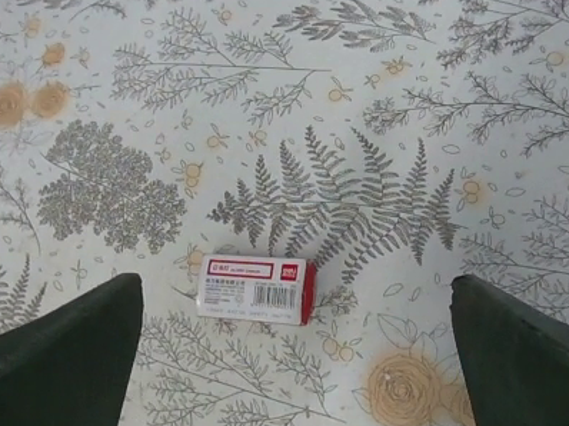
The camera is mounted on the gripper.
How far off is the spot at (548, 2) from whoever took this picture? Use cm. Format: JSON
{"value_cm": 34.0}
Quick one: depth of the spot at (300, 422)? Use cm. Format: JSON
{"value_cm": 32.4}
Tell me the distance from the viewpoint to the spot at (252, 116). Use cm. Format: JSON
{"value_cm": 38.0}
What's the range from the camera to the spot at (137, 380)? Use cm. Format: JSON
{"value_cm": 35.9}
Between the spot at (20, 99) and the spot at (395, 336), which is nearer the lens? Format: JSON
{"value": "spot at (395, 336)"}
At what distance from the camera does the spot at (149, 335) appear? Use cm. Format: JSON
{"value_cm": 36.4}
